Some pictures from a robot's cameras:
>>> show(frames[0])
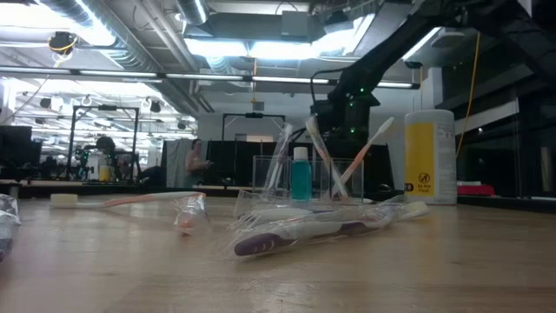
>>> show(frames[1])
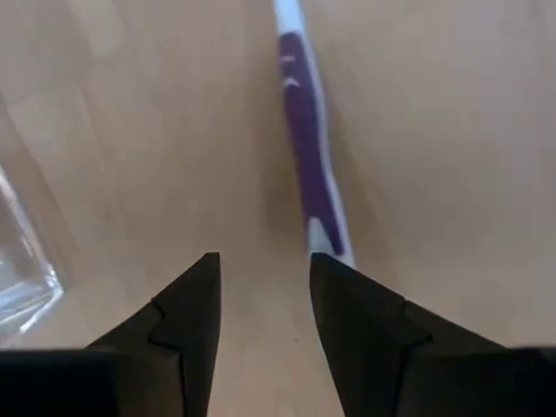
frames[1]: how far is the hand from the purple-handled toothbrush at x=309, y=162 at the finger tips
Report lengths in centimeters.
3.3 centimeters

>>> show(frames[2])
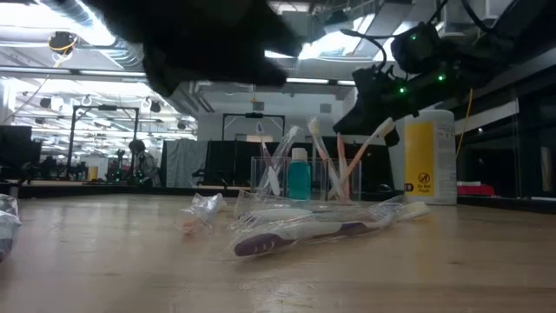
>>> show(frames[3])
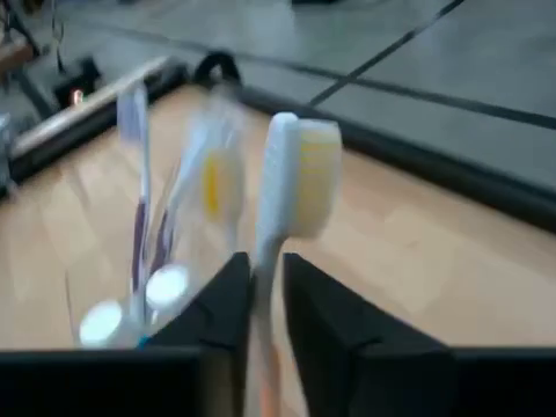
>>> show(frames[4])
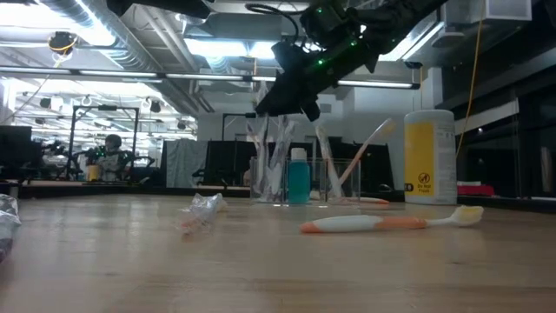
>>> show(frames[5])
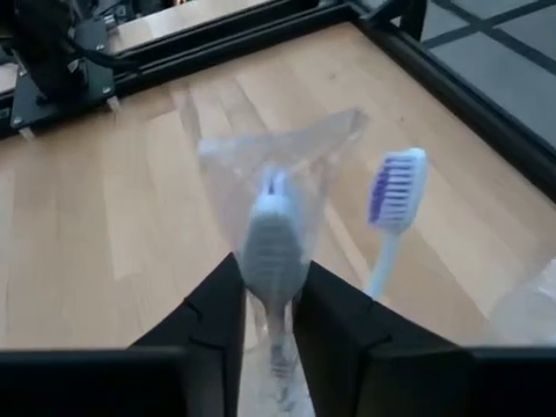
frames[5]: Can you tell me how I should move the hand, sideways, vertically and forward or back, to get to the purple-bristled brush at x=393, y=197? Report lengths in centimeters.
5.1 centimeters right, 0.8 centimeters up, 4.2 centimeters forward

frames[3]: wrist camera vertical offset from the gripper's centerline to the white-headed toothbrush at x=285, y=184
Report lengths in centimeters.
2.9 centimeters up

